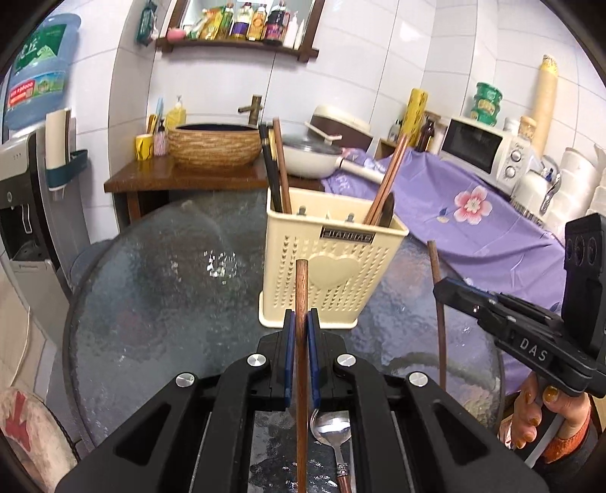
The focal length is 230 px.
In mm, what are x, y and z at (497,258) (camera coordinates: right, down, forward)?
(623, 10, 549)

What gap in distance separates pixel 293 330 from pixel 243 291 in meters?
0.237

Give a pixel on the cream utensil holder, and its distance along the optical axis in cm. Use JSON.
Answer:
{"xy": [329, 266], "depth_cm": 23.0}

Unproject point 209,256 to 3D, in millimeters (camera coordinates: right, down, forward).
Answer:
(-158, 1, 373)

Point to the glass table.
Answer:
(152, 288)

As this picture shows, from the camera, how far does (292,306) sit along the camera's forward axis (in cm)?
27.1

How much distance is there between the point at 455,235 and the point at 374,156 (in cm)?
80.4

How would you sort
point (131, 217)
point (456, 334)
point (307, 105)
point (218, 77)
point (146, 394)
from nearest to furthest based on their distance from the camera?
1. point (146, 394)
2. point (456, 334)
3. point (131, 217)
4. point (218, 77)
5. point (307, 105)

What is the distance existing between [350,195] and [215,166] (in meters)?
0.488

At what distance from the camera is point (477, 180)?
2.331ft

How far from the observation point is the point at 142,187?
23.76 inches

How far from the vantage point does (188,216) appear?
1.524 feet

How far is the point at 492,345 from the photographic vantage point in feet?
0.999

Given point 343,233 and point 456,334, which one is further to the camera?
point 456,334

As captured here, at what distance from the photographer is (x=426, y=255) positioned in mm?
534

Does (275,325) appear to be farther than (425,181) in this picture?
No

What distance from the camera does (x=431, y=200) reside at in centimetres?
82.6

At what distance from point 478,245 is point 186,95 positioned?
1357 millimetres

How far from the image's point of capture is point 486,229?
61.5 cm
